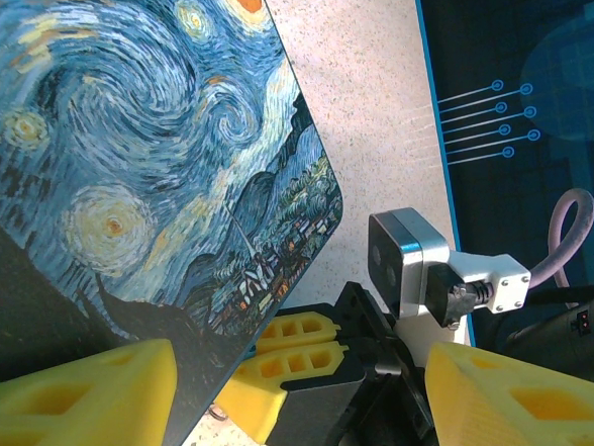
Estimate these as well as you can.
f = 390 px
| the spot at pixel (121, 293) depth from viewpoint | 0.100 m. |
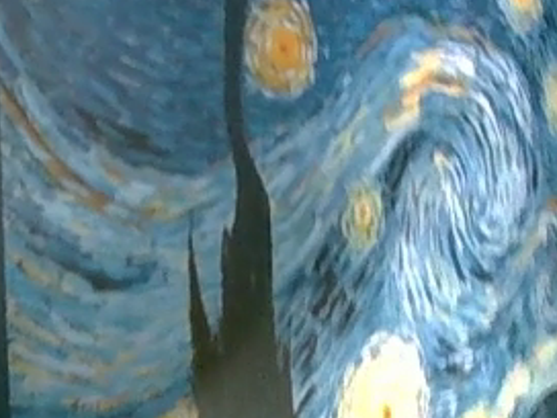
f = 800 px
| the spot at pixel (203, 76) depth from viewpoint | 0.084 m. |
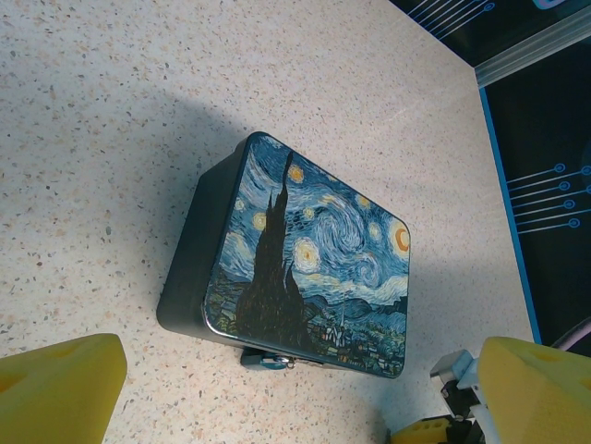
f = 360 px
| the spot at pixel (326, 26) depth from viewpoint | 0.442 m. |
